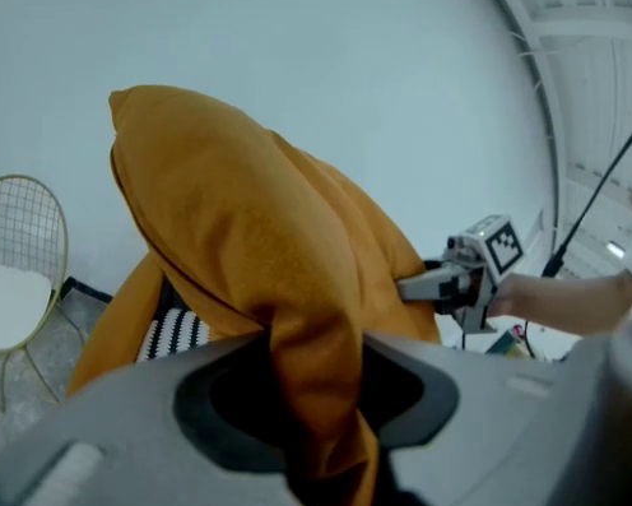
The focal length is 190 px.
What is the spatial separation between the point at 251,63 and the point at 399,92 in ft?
1.86

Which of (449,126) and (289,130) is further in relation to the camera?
(449,126)

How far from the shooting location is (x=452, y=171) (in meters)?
0.87

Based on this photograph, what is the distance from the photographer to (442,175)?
86.9 centimetres

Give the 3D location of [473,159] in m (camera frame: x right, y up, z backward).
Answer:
(0.925, 0.521, -0.871)

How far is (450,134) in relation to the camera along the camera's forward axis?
747 mm

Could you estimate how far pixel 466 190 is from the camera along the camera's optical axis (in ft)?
3.24

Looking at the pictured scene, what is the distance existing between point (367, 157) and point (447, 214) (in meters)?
0.70

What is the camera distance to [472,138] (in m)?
0.79

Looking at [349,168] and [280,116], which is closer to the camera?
[280,116]

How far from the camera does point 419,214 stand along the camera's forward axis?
96.3 centimetres

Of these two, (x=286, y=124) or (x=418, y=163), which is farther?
(x=418, y=163)

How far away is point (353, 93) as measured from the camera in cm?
55.9

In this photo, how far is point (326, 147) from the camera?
64.8 cm

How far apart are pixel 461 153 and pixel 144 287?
1.53 m

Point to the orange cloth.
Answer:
(319, 423)

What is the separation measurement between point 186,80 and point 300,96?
0.37 metres

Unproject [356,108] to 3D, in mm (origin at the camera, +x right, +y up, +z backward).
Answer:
(155, 528, -593)
